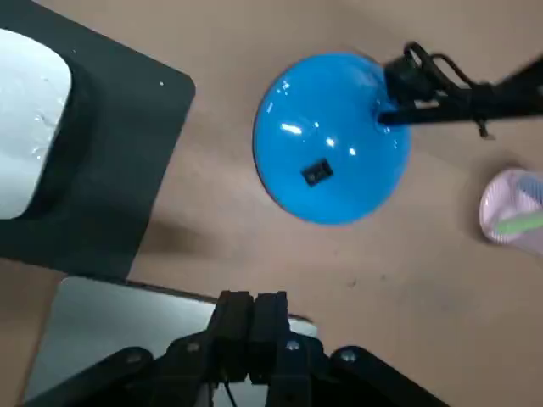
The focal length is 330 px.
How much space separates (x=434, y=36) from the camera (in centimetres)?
28.4

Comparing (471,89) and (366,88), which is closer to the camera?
(471,89)

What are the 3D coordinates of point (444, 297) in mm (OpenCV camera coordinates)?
(180, 95, 344)

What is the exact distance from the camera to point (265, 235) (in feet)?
0.893

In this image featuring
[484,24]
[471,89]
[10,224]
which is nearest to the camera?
[471,89]

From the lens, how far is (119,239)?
23.8cm

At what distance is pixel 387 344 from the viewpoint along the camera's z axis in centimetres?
33.3

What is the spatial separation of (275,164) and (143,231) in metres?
0.111

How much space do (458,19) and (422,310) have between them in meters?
0.279

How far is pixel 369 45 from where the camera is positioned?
268mm

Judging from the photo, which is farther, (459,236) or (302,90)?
(459,236)

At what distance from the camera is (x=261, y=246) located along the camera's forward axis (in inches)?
10.75

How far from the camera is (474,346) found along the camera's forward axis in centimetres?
37.1

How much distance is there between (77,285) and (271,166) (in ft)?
0.541

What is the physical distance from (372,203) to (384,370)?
20.6cm

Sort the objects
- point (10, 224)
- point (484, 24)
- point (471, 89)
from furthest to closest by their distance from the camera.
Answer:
point (484, 24) → point (10, 224) → point (471, 89)

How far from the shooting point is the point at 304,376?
0.083 meters

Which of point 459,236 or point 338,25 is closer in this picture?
point 338,25

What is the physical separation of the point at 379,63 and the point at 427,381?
1.099 feet

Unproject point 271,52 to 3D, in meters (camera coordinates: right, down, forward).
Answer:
(-0.002, -0.117, 0.246)

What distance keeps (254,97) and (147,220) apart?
12.1cm

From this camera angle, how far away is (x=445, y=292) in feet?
1.127

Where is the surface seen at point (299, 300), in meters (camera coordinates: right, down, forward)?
(0.023, 0.084, 0.293)
